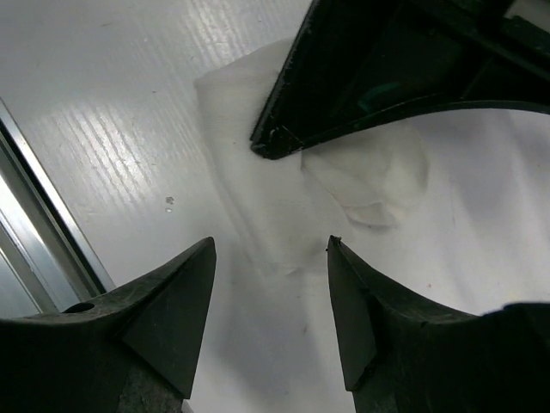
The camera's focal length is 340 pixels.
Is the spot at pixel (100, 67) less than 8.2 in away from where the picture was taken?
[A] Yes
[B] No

[A]

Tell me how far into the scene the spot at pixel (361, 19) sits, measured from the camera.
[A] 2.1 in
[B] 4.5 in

[B]

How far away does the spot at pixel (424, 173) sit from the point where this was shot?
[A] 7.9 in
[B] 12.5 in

[A]

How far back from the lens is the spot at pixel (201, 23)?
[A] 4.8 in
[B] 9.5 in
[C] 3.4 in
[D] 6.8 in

[D]

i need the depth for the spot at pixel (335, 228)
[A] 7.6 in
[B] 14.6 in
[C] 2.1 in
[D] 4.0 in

[A]

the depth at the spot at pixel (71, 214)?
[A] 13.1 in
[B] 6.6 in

[B]

